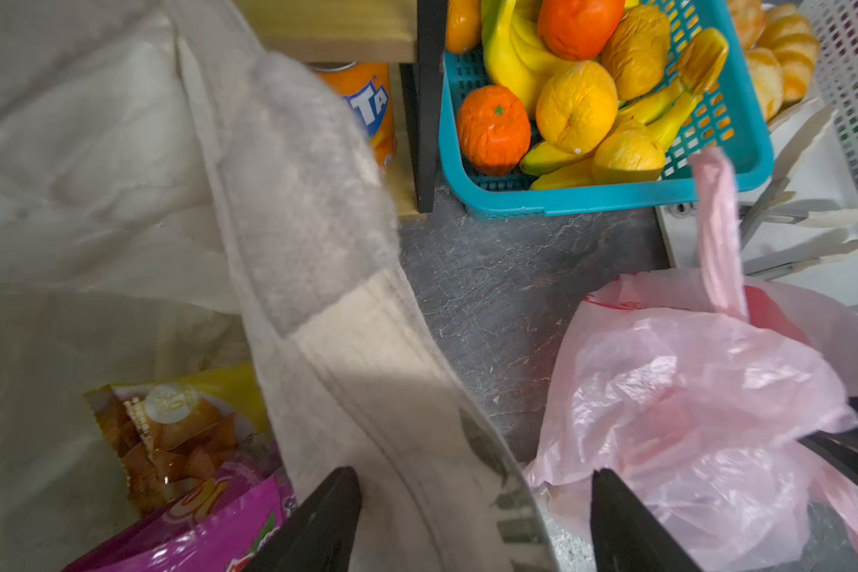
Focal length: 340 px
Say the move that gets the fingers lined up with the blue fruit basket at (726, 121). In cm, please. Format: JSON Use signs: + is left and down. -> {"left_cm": -22.2, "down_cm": -8.1}
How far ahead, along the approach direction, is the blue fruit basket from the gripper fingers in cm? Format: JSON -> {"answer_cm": 25.7}
